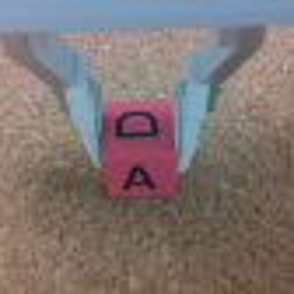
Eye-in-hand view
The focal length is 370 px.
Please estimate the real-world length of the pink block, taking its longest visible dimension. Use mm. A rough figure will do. 47
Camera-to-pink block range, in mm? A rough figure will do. 173
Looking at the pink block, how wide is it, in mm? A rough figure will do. 33
